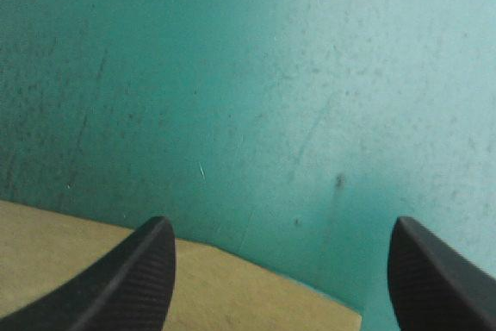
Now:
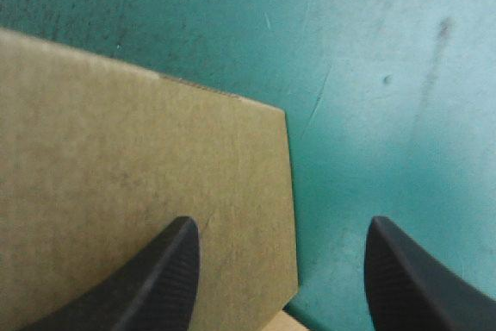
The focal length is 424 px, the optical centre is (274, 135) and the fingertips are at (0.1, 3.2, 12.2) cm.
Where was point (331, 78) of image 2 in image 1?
[253, 219]
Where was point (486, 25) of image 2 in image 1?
[370, 180]
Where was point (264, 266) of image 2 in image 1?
out of view
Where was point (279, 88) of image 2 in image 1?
[211, 226]
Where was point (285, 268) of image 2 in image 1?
out of view
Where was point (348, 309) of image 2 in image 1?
out of view
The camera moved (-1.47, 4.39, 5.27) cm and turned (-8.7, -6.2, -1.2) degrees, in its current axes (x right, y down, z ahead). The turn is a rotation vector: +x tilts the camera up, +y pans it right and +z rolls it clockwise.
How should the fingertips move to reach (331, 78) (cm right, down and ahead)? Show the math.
Same point in image 1: (253, 219)
Lens distortion: small
Corrected for the turn = (253, 219) rotated by (8.7, 6.2, 1.2) degrees = (298, 154)
Disparity in y = 154 - 78 = 76 px
Pixels from centre = 154 - 135 = 19 px
Depth = (focal length × move down - pixels from centre × move ahead) / disparity = (424 × 4.39 - 19 × 5.27) / 76 = (1861.36 - 100.13) / 76 = 1761.23 / 76 = 23.2 cm
Right of the camera = (x - centre x) × depth / focal length = (331 - 274) × 23.2 / 424 = 3.1 cm
Down from the camera = (y - centre y) × depth / focal length = (78 - 135) × 23.2 / 424 = -3.1 cm
Offset = (right, down, depth) - fingertips = (3.1, -3.1, 23.2) - (0.1, 3.2, 12.2) = (3.0, -6.3, 11.0) cm
Would closing now pinch that exact spot? no
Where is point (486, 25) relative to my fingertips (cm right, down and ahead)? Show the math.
Same point in image 1: (370, 180)
Lens distortion: small
Corrected for the turn = (370, 180) rotated by (8.7, 6.2, 1.2) degrees = (419, 118)
Disparity in y = 118 - 25 = 93 px
Pixels from centre = 118 - 135 = -17 px
Depth = (focal length × move down - pixels from centre × move ahead) / disparity = (424 × 4.39 - (-17) × 5.27) / 93 = (1861.36 - (-89.59)) / 93 = 1950.95 / 93 = 21.0 cm
Right of the camera = (x - centre x) × depth / focal length = (486 - 274) × 21.0 / 424 = 10.5 cm
Down from the camera = (y - centre y) × depth / focal length = (25 - 135) × 21.0 / 424 = -5.4 cm
Offset = (right, down, depth) - fingertips = (10.5, -5.4, 21.0) - (0.1, 3.2, 12.2) = (10.4, -8.6, 8.8) cm
Would closing now pinch that exact spot? no
